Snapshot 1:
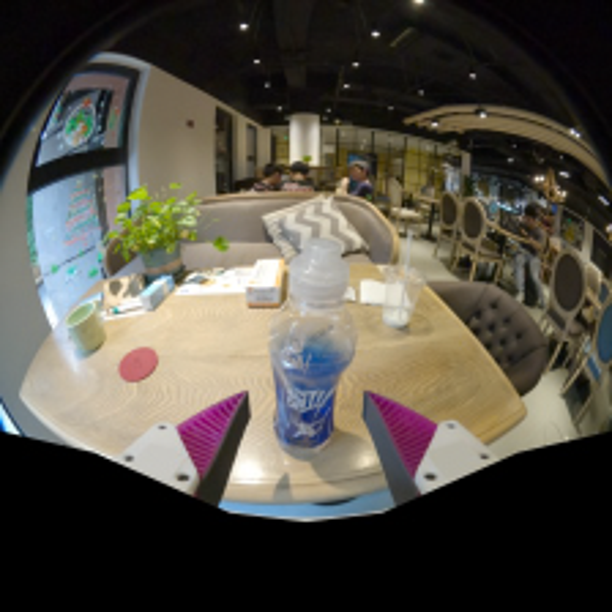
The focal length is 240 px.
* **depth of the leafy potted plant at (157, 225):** 510 millimeters
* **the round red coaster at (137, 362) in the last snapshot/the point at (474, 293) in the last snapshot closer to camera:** the round red coaster at (137, 362) in the last snapshot
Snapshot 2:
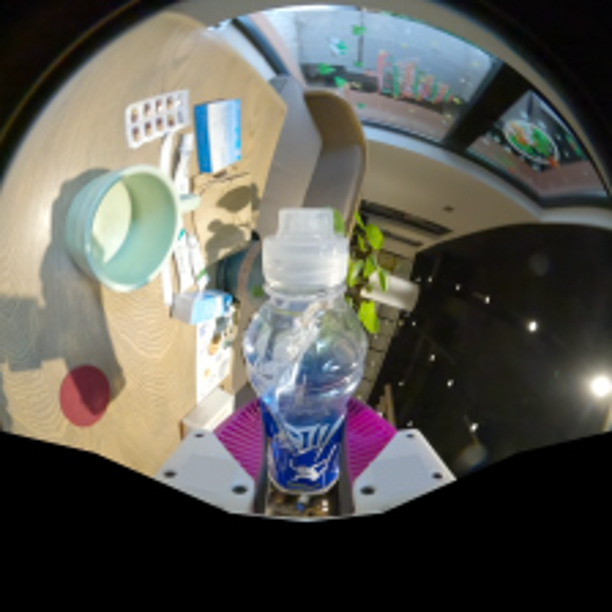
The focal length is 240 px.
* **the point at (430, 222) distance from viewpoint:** 3502 millimeters
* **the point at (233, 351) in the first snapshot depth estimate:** 407 millimeters
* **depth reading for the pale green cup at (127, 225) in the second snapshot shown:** 186 millimeters
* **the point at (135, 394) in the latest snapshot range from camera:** 265 millimeters
